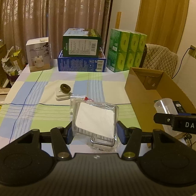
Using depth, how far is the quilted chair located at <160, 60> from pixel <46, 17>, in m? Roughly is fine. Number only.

1.42

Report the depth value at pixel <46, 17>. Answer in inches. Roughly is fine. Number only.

42

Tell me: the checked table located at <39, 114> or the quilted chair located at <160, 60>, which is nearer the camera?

checked table

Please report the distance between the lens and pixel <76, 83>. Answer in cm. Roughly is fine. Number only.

56

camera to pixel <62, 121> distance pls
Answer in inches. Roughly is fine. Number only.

15

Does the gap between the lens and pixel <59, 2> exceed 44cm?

Yep

